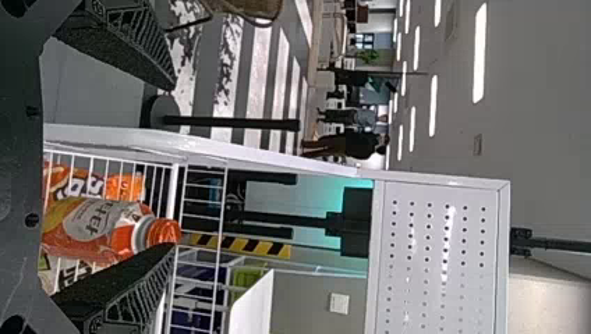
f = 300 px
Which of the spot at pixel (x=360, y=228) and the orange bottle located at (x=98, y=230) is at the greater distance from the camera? the spot at pixel (x=360, y=228)
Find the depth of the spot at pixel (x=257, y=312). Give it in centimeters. About 144.5cm from the camera.
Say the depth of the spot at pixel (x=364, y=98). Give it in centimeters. I'd estimate 849.5cm.
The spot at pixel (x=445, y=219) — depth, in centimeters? 44.1cm.
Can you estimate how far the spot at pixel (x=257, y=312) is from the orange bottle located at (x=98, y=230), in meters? About 1.323m apart.
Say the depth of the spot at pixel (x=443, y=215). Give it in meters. Depth: 0.441m.
